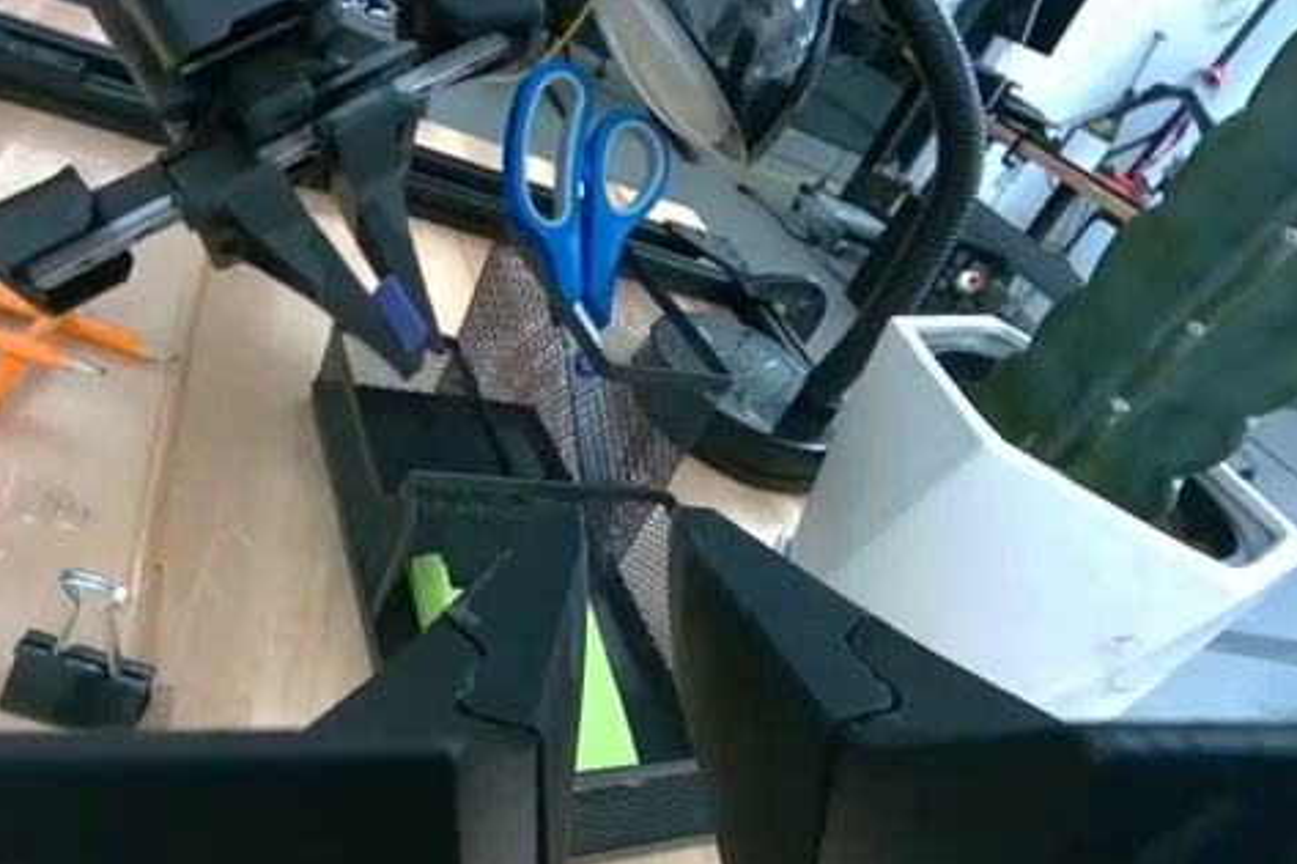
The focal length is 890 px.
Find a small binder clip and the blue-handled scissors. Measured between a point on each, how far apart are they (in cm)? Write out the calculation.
Small binder clip: at (69, 670), depth ≈ 21.5 cm
Blue-handled scissors: at (582, 171), depth ≈ 35.0 cm
Offset across the image ≈ 20.2 cm
Depth offset = 35.0 − 21.5 = 13.5 cm
Straight-line distance = √(offset across the image² + depth offset²) = √(20.2² + 13.5²) = 24.3 cm
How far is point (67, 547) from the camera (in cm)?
26.2
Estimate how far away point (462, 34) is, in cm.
28.4
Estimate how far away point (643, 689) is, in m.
0.30
